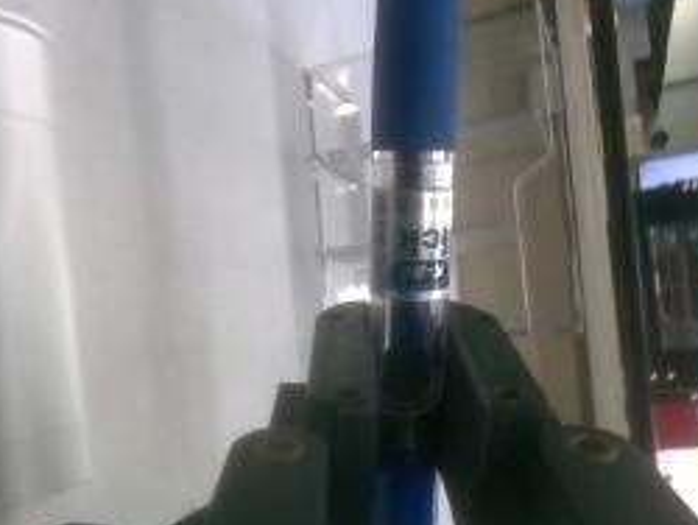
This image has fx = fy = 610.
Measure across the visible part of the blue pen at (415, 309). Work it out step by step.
Real span ≈ 1.1 cm
Endpoints: (371, 308), (444, 310)
Apparent span = √((444 - 371)² + (310 - 308)²) = 73 px
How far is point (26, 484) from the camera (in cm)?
10.8
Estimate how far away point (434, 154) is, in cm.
8.2
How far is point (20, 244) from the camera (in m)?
0.110
